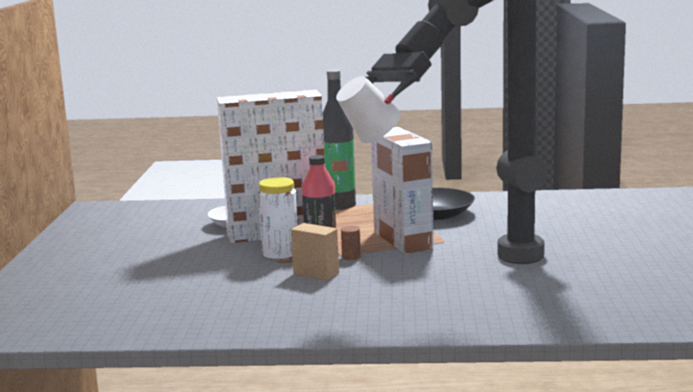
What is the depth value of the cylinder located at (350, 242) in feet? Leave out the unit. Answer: 6.2
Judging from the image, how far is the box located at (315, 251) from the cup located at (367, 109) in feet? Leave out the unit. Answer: 1.0
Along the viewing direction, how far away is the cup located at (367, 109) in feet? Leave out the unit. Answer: 5.5
